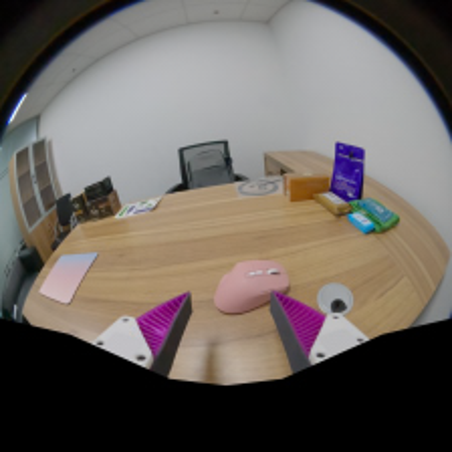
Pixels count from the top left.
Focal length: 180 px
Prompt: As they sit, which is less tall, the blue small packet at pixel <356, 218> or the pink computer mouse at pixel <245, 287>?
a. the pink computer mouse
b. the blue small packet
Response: b. the blue small packet

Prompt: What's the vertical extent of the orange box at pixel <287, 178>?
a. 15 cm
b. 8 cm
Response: b. 8 cm

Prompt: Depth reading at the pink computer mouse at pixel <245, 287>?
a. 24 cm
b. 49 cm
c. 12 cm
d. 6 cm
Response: a. 24 cm

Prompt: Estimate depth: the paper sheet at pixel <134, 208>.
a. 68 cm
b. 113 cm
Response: a. 68 cm

